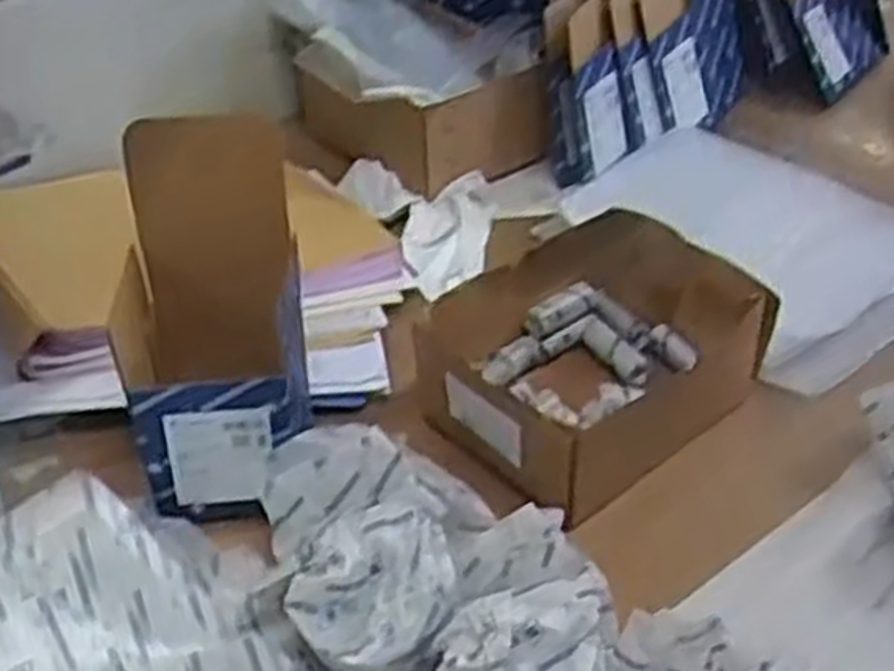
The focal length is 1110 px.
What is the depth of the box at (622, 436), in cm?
78.4
